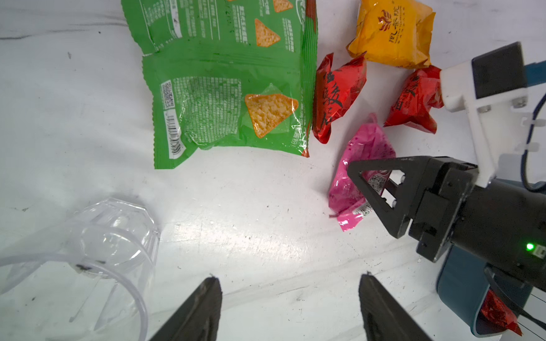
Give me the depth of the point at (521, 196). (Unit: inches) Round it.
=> 5 inches.
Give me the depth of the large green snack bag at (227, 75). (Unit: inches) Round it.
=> 5 inches.
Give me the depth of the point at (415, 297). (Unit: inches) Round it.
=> 14 inches.
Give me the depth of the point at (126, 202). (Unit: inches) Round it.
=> 7 inches.
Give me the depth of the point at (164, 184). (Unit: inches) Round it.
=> 7 inches.
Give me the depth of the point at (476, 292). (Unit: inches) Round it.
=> 12 inches.
